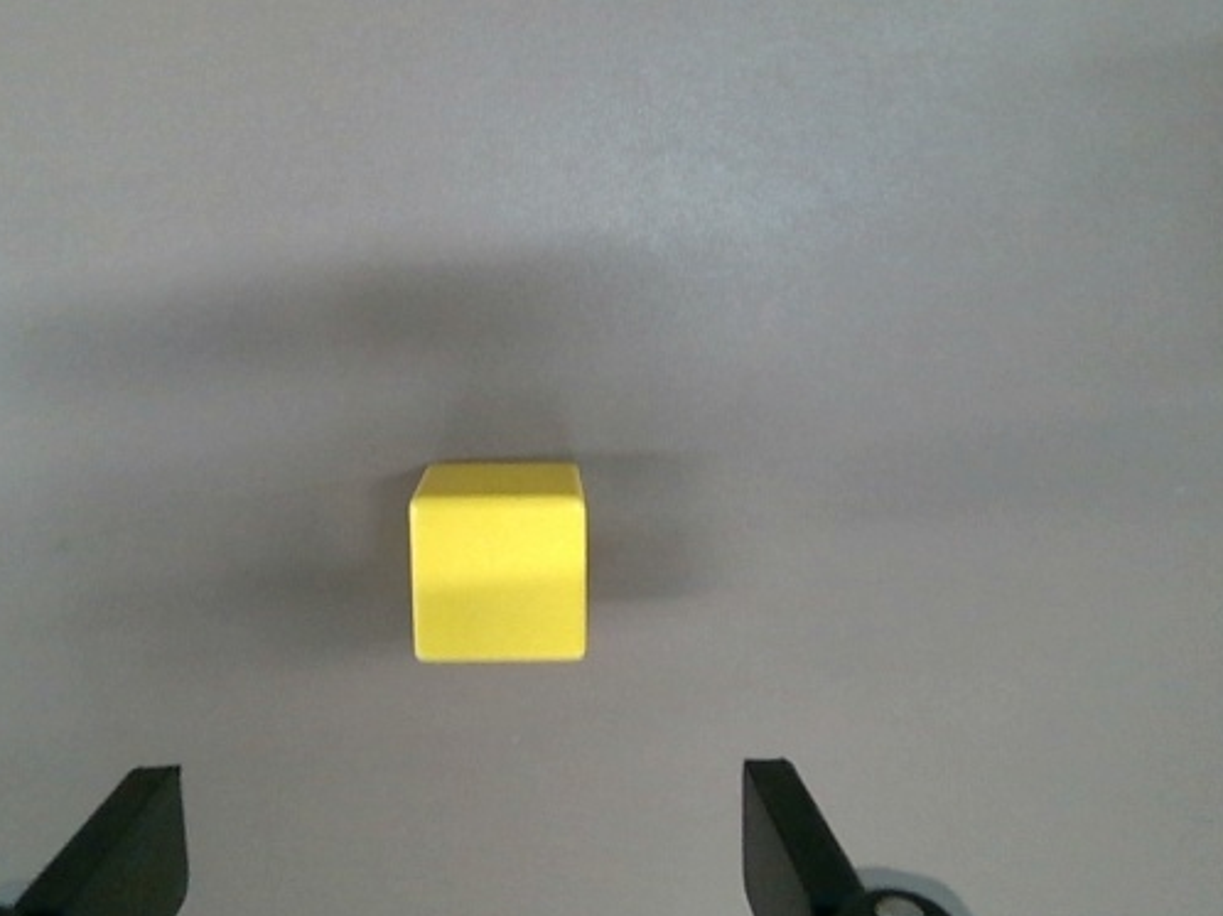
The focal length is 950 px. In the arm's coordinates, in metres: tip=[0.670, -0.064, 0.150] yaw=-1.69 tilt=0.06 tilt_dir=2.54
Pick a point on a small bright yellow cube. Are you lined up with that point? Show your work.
Small bright yellow cube: pixel (497, 526)
Where the gripper would land: (496, 575)
Gap right in the picture ~ 0.000 m
Gap up in the picture ~ 0.015 m
Picture right, in the arm's axes = (cos(yaw), sin(yaw)) = (cos(-1.69), sin(-1.69)) = (-0.119, -0.993)
Picture up, in the arm's axes = (-sin(yaw), cos(yaw)) = (0.993, -0.119)
Move = gap right * picture right + gap up * picture up = 0.000 * (-0.119, -0.993) + 0.015 * (0.993, -0.119) = (0.015, -0.002) m
Target = tip + move = (0.670, -0.064) + (0.015, -0.002) = (0.685, -0.066) m
Length of the move = sqrt(0.015**2 + (-0.002)**2) = 0.015 m
Lined up (within 0.02 m)? 0.015 < 0.02, so yes
